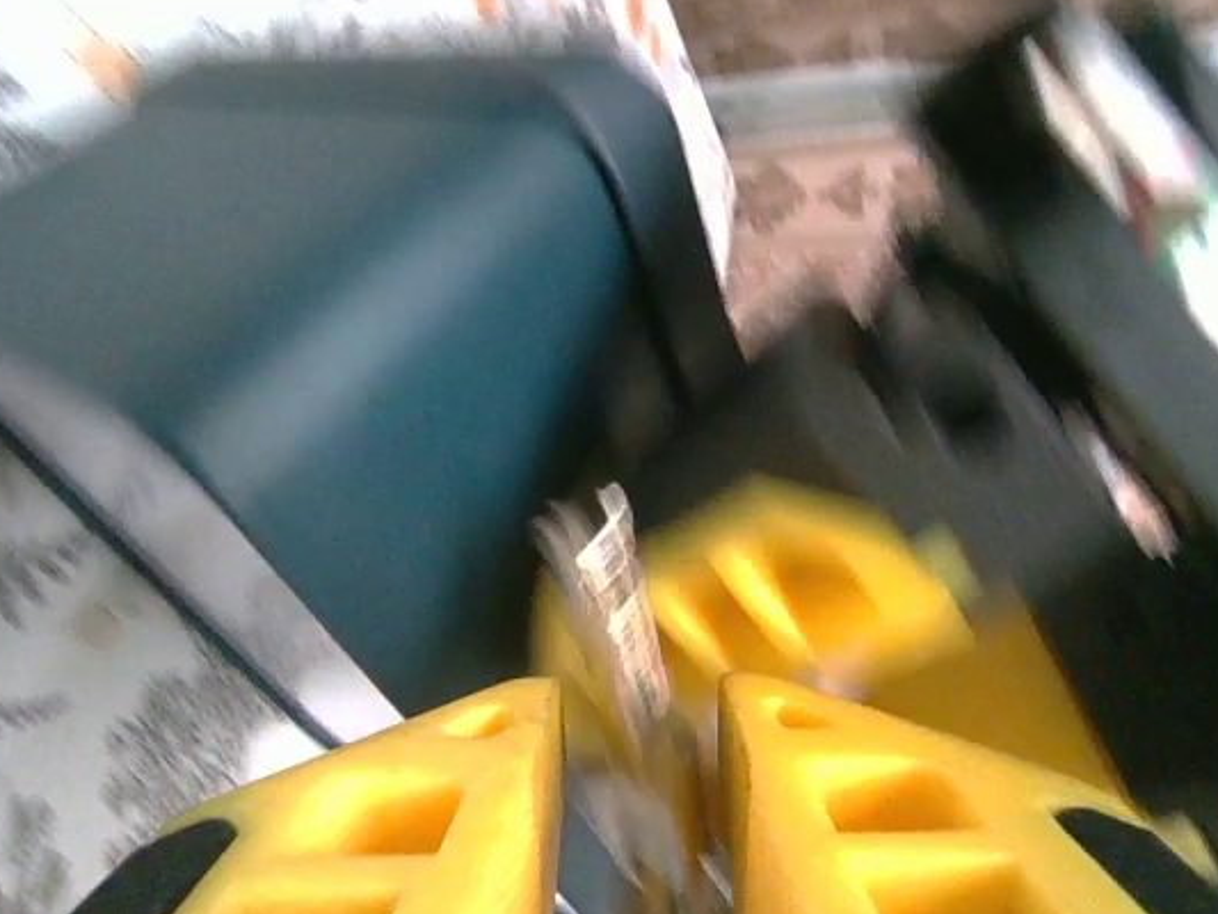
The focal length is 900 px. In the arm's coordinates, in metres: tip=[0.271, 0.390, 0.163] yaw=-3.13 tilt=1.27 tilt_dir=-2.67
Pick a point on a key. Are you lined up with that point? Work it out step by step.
Key: pixel (611, 572)
Spot straight below the gripper: (641, 716)
Error right in the picture ≈ -0.003 m
Error up in the picture ≈ 0.016 m
Picture right, in the arm's axes = (cos(yaw), sin(yaw)) = (cos(-3.13), sin(-3.13)) = (-1.000, -0.012)
Picture up, in the arm's axes = (-sin(yaw), cos(yaw)) = (0.012, -1.000)
Move = error right · picture right + error up · picture up = -0.003 · (-1.000, -0.012) + 0.016 · (0.012, -1.000) = (0.003, -0.016) m
Target = tip + move = (0.271, 0.390) + (0.003, -0.016) = (0.274, 0.374) m
Distance to move = √(0.003² + (-0.016)²) = 0.016 m
Lined up (within 0.02 m)? 0.016 < 0.02, so yes
